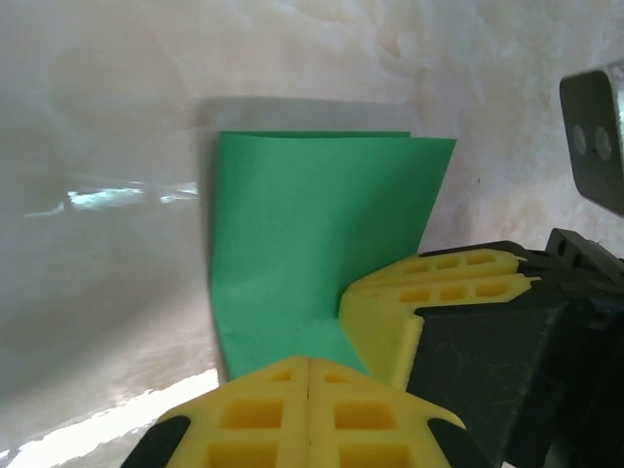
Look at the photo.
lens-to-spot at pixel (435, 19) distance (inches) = 6.3
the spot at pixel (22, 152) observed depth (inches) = 3.2
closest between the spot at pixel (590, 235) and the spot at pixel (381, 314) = spot at pixel (381, 314)
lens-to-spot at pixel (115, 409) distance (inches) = 4.0
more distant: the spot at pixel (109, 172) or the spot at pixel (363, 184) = spot at pixel (363, 184)
